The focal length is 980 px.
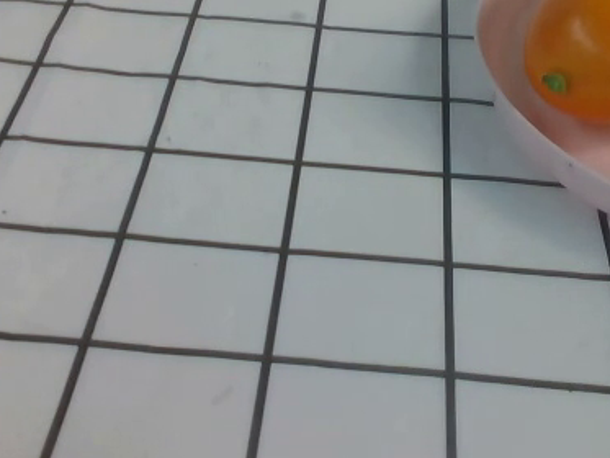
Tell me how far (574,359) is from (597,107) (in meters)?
0.083

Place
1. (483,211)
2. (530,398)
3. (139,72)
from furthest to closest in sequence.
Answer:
(139,72) → (483,211) → (530,398)

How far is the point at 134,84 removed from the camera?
1.145 feet

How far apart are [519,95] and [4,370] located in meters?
0.186

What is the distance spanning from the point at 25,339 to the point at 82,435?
0.036m

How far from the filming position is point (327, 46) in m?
0.365

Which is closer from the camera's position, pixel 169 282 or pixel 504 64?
pixel 169 282

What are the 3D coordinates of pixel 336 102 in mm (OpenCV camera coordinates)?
(11, -44, 342)

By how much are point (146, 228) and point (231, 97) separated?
0.068 m

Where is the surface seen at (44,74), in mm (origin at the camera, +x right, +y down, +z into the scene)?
(-92, -55, 353)

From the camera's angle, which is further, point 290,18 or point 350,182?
point 290,18

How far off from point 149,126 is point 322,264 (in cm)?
8.5

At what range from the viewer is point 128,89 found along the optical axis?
34.7 cm

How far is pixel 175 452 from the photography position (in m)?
0.245

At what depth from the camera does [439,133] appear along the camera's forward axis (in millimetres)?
330

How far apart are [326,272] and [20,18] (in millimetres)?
172

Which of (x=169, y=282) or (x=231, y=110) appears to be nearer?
(x=169, y=282)

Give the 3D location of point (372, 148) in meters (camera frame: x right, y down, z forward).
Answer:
(0.022, -0.027, 0.325)

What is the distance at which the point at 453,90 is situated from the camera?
346 millimetres

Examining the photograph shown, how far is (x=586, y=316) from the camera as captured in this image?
27.5 centimetres

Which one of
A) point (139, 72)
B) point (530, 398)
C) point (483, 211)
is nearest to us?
point (530, 398)

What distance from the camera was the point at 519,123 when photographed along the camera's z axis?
30.5cm

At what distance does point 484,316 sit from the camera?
275 millimetres
